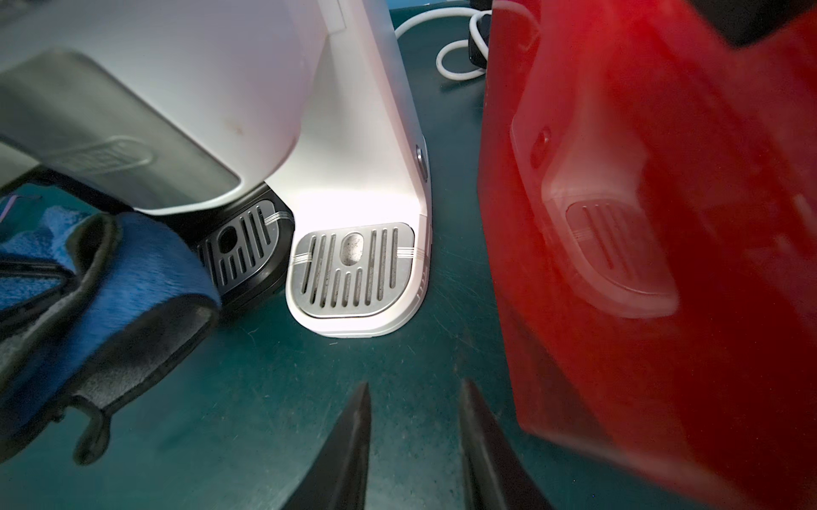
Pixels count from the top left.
Moving the blue cloth at (157,271) horizontally to reach the silver drip grille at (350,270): right or left?
right

Hey, quick question: would the silver drip grille be too wide for the gripper if the fingers open to 50 millimeters? True or false?
true

Would getting the cream-white coffee machine at (234,115) to the silver drip grille involve moving it closer to the camera or farther from the camera?
farther

Could you work out how the blue cloth at (157,271) must move to reach the cream-white coffee machine at (234,115), in terms of the camera's left/right, up/down and forward/back?
right by 83 millimeters, then up by 47 millimeters, then back by 70 millimeters

